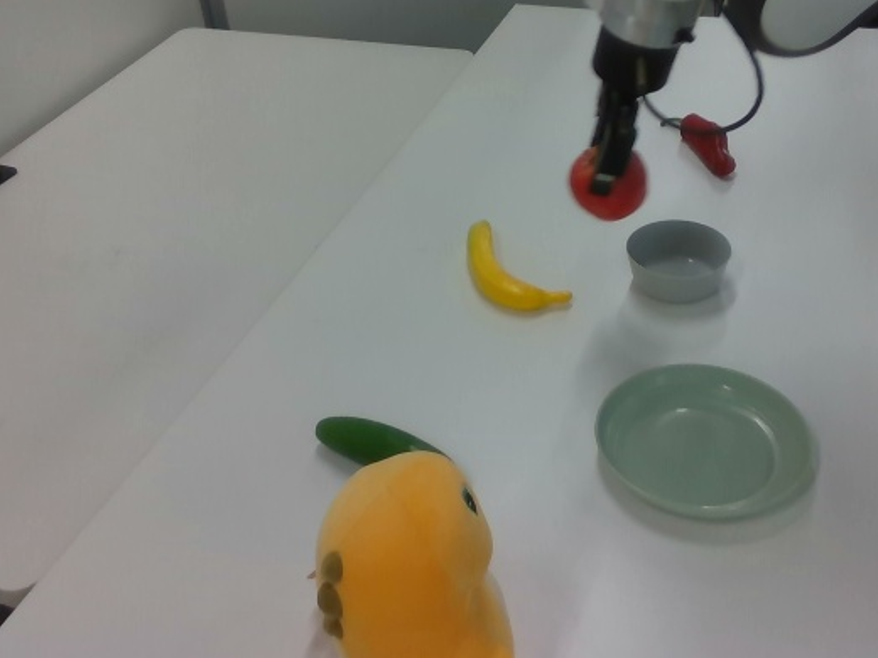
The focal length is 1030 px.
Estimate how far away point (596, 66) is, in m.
0.950
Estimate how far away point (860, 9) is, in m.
0.774
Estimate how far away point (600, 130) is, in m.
0.985
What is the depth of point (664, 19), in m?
0.879
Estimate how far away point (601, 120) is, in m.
0.982
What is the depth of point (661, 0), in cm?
86.6
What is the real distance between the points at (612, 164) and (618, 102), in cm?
6.1
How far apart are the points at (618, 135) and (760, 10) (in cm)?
19.8
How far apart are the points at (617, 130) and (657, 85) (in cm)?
5.7
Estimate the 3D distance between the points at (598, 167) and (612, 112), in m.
0.054
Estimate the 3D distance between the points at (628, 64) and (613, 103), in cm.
4.4
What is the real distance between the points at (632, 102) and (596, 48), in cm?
5.9
